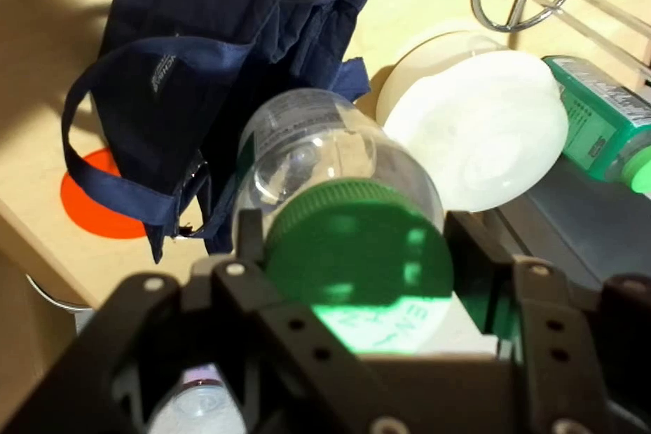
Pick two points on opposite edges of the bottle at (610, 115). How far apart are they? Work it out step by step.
Real size ~ 10.6 cm
Endpoints: (577, 164), (629, 89)
Size in pixels = sqrt((629 - 577)**2 + (164 - 89)**2) = 91 px
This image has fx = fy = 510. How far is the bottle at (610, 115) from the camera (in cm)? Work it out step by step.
Depth = focal length * real size / size in pixels = 510 * 10.6 / 91 = 59.4 cm
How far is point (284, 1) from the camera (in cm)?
31.8
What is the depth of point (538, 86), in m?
0.566
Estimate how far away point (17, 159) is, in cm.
60.8
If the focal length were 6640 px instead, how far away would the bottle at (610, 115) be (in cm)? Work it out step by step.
Depth = focal length * real size / size in pixels = 6640 * 10.6 / 91 = 773.5 cm
